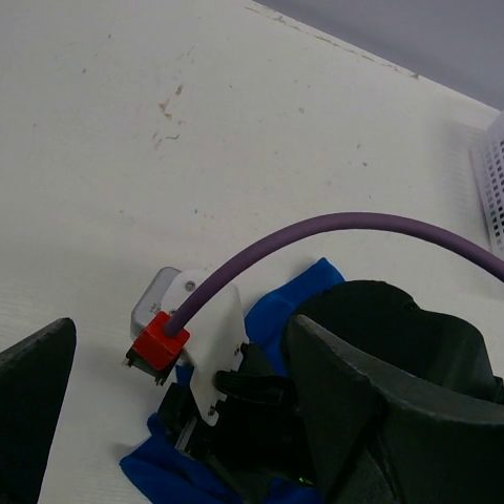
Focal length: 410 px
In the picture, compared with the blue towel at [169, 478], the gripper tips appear higher.
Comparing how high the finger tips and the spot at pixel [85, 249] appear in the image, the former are lower.
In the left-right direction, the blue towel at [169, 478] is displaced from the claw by 0.8 in left.
